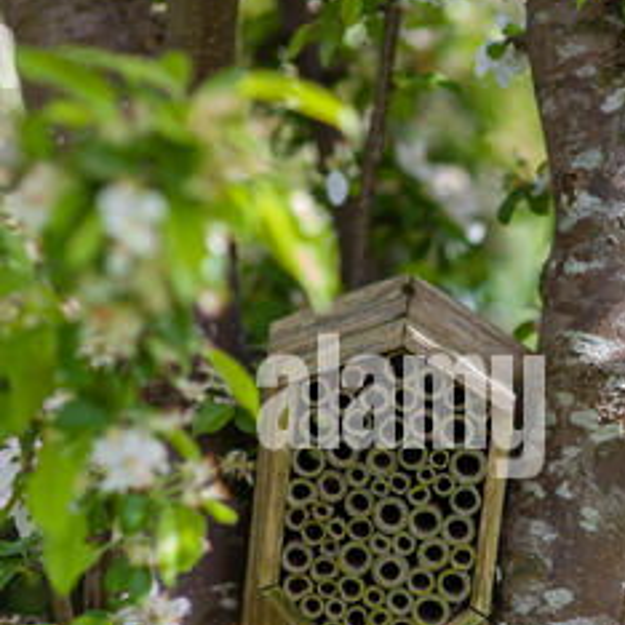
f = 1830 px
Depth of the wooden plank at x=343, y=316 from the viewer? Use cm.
about 103.2 centimetres
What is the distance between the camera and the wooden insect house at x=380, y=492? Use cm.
about 103.3 centimetres
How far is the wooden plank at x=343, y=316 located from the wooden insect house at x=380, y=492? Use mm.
about 101 millimetres
